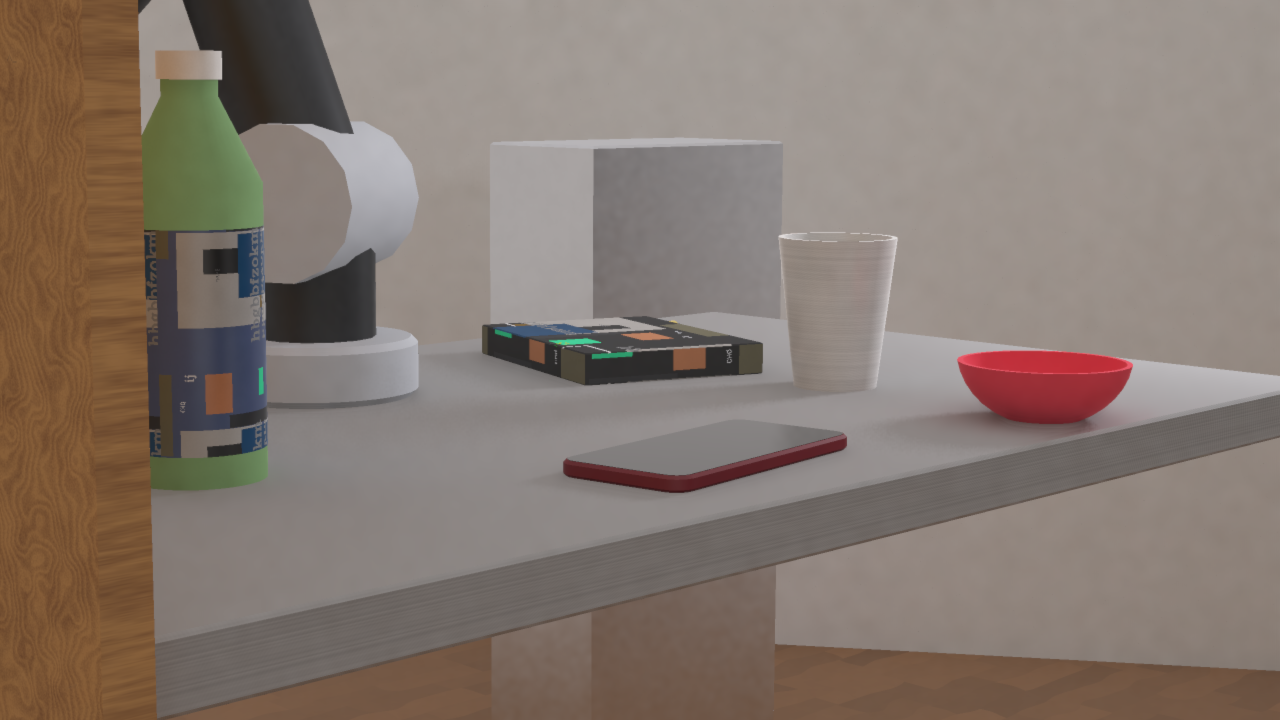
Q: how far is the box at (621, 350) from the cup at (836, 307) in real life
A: approximately 0.14 meters
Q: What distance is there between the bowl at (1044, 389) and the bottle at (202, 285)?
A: approximately 0.46 meters
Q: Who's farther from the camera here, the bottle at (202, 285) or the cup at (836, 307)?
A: the cup
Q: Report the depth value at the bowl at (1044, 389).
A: approximately 1.10 meters
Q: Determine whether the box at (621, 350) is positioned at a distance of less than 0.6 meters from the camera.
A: no
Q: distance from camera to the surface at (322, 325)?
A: approximately 1.18 meters
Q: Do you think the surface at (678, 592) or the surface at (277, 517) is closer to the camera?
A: the surface at (277, 517)
